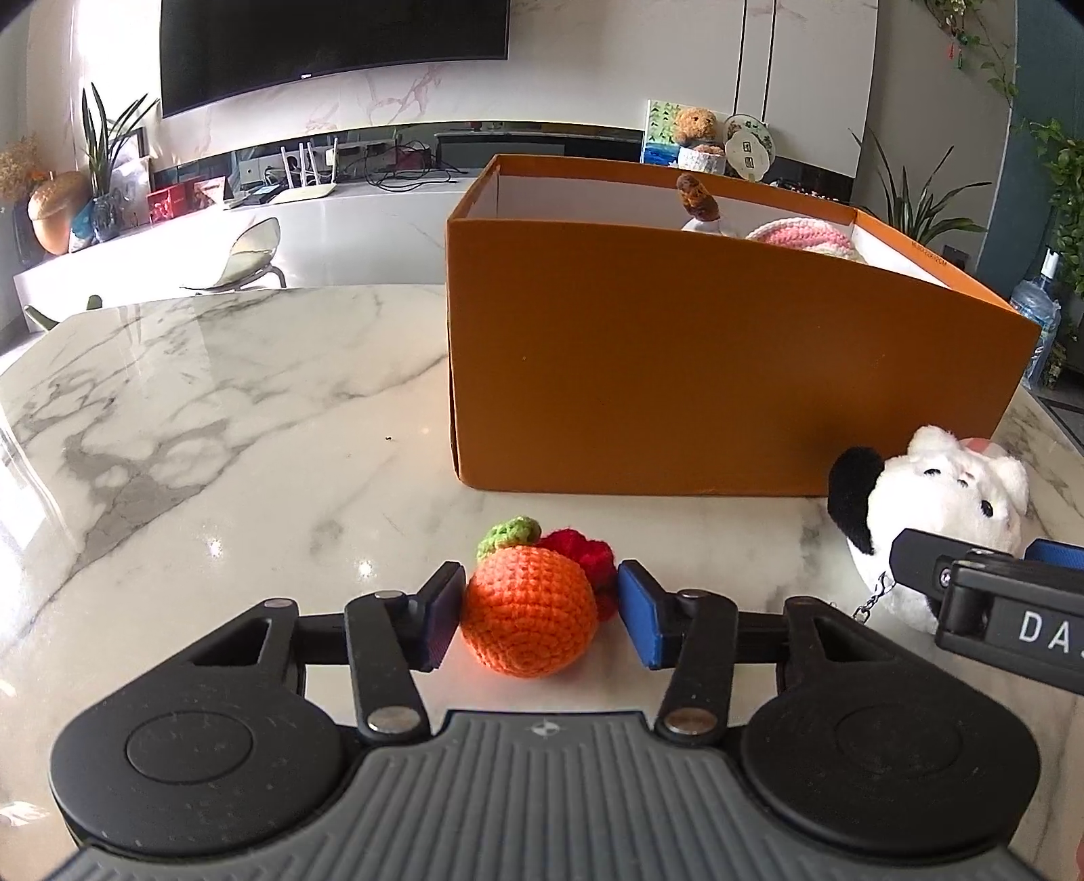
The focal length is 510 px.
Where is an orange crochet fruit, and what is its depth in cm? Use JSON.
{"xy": [530, 619], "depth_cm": 12.6}
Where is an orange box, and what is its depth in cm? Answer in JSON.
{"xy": [712, 380], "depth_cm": 18.6}
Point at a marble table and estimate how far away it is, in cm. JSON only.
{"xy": [204, 421], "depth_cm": 25.3}
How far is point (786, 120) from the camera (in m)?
1.242
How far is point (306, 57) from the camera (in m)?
1.030
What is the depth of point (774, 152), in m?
1.268
